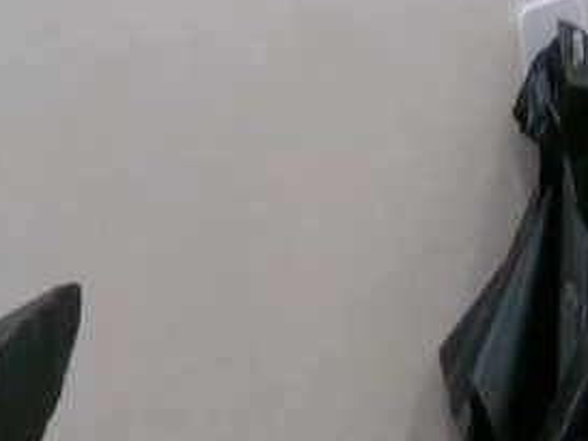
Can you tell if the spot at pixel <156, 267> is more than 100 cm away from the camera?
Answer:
no
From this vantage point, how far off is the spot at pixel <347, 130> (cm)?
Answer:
about 53.8 cm
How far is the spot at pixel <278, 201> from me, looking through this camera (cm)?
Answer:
about 53.8 cm
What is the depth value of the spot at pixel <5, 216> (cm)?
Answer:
about 53.7 cm
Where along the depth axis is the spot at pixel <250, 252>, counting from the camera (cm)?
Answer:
about 53.8 cm
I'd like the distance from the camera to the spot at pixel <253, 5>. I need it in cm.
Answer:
about 53.7 cm
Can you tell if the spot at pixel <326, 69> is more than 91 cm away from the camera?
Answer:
no
